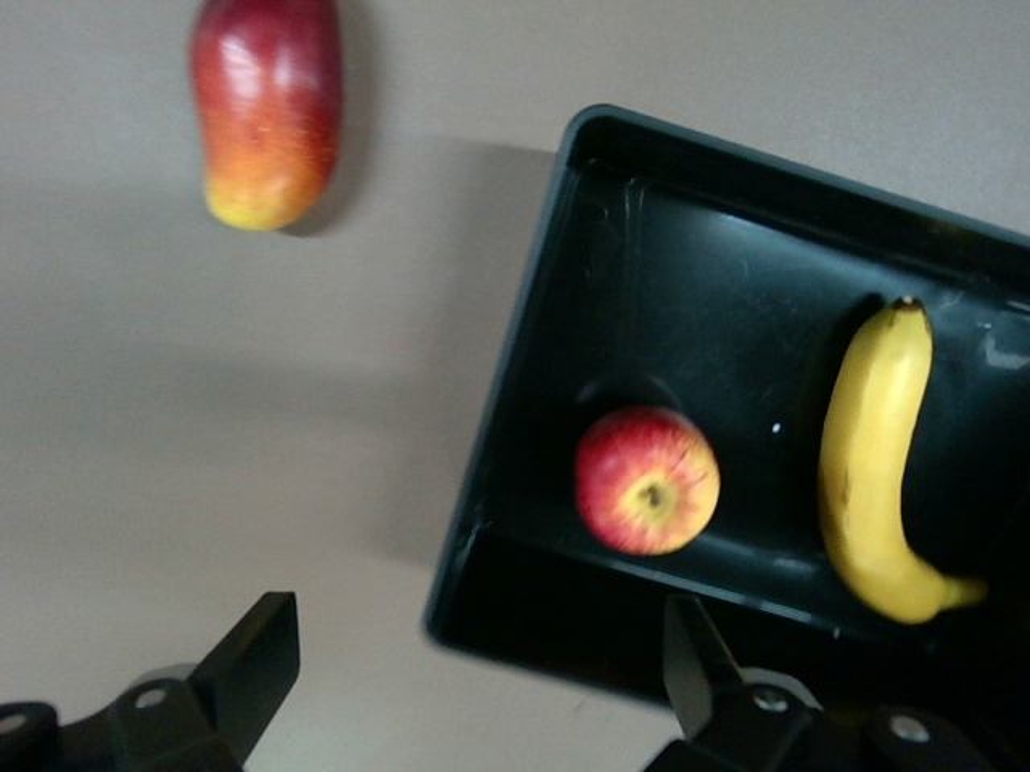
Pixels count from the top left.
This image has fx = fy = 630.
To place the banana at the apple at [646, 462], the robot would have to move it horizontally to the left in the image.
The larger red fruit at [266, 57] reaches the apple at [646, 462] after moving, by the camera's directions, 166 millimeters to the right, 174 millimeters down and 32 millimeters forward.
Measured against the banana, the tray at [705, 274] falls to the left in the image.
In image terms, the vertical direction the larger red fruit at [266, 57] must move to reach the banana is down.
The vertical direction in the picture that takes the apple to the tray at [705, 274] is up.
